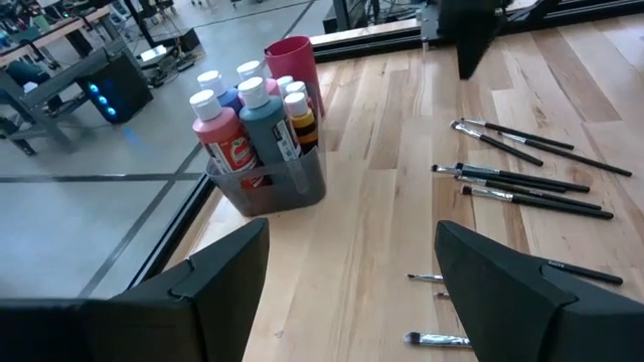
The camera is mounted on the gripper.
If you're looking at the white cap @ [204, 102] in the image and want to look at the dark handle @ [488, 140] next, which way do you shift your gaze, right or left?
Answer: right
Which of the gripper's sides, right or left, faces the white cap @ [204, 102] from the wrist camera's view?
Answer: left
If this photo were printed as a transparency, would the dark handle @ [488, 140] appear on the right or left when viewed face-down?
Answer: left
